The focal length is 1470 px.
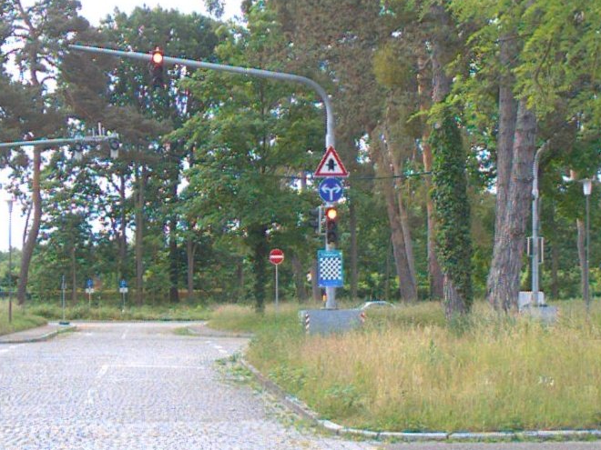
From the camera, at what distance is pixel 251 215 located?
63318 millimetres

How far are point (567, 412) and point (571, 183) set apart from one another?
5182cm

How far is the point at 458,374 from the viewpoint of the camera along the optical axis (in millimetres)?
20665

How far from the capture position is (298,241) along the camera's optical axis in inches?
2635

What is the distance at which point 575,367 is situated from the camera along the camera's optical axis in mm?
17854

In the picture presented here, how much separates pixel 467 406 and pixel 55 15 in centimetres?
6317

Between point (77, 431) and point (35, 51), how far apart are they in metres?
62.0

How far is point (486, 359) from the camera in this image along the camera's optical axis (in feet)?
66.2

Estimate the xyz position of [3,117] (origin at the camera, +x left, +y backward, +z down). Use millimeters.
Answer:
(11479, -56321, -3942)

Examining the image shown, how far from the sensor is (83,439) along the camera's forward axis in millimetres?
15244

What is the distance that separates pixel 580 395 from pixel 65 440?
247 inches

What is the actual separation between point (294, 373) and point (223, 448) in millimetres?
10618

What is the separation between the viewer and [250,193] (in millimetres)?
62876

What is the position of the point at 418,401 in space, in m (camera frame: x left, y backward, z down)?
(-1.39, -17.42, 1.99)

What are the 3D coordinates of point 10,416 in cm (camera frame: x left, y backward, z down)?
(369, -1847, 233)

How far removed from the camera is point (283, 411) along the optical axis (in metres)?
20.9

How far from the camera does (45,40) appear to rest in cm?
7899
